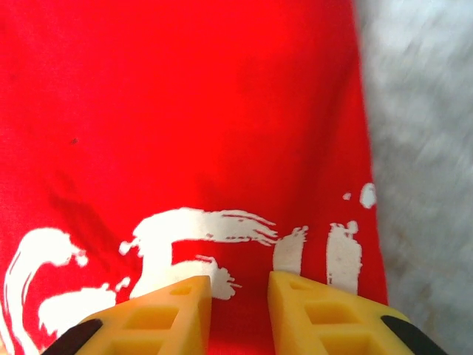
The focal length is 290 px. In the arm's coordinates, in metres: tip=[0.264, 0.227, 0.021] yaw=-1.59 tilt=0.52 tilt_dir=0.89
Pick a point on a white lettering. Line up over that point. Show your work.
White lettering: pixel (199, 237)
Spot straight below the gripper: (240, 287)
Gap right in the picture ≈ -0.014 m
Gap up in the picture ≈ 0.016 m
Picture right, in the arm's axes = (cos(yaw), sin(yaw)) = (cos(-1.59), sin(-1.59)) = (-0.019, -1.000)
Picture up, in the arm's axes = (-sin(yaw), cos(yaw)) = (1.000, -0.019)
Move = gap right × picture right + gap up × picture up = -0.014 × (-0.019, -1.000) + 0.016 × (1.000, -0.019) = (0.016, 0.014) m
New position = tip + move = (0.264, 0.227) + (0.016, 0.014) = (0.280, 0.241) m
Distance to move = √(0.016² + 0.014²) = 0.021 m
Lined up before the move (within 0.02 m)? 0.021 ≥ 0.02, so no
